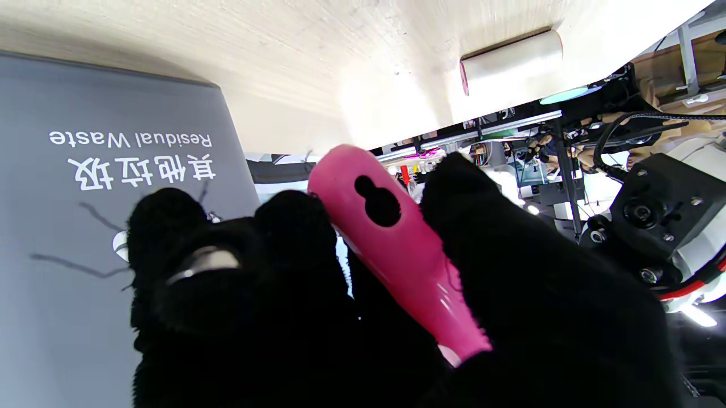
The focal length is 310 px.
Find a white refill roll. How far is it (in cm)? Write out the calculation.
Location: (528, 58)
Endpoints: (462, 79), (561, 47)
Size in the image = sqrt((561 - 462)^2 + (79 - 47)^2) = 104 px
Real size: about 11.8 cm
Distance = focal length * real size / size in the image = 310 * 11.8 / 104 = 35.2 cm
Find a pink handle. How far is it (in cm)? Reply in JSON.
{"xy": [399, 251], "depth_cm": 10.1}
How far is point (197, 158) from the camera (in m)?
0.251
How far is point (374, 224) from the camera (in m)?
0.101
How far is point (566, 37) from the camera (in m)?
0.400
